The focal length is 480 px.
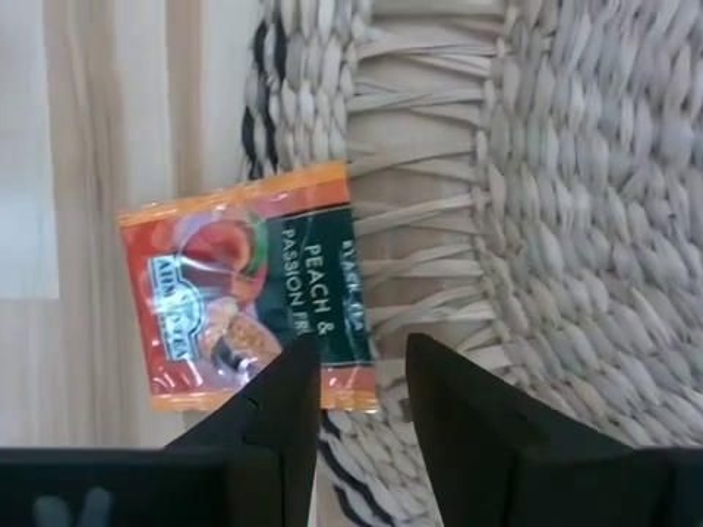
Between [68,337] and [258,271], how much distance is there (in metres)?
0.08

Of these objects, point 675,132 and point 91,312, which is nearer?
point 675,132

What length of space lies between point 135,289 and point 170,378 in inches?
1.12

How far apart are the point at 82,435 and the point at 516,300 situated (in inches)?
5.73

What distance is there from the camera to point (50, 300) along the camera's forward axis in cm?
15.3

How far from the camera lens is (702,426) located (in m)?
0.12

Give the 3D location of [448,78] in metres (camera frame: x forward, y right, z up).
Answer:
(0.130, 0.026, 0.050)

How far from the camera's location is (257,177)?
0.458ft

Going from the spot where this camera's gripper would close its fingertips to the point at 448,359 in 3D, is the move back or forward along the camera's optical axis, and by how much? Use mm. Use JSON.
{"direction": "back", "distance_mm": 19}

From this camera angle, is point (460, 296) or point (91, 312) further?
point (91, 312)

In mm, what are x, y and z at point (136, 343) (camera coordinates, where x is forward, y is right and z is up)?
(149, -70, -26)

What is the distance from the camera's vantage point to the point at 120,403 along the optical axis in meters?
0.15

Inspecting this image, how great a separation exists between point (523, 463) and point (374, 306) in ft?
0.26

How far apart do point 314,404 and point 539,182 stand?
0.273 feet

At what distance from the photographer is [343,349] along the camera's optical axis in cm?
12.4

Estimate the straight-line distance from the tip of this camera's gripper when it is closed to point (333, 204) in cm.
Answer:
3.8

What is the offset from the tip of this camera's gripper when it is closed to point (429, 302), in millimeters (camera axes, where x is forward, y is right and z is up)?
(23, 18, 9)

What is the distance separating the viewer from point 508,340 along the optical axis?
0.425 ft

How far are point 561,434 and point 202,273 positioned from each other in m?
0.10

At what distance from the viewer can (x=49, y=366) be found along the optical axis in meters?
0.15

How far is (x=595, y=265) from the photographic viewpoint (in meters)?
0.13

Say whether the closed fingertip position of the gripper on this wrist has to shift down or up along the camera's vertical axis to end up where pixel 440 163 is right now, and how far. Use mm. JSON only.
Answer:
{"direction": "up", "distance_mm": 46}

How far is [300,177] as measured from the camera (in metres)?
0.12

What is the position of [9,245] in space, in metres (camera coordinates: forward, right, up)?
(0.153, -0.116, 0.006)
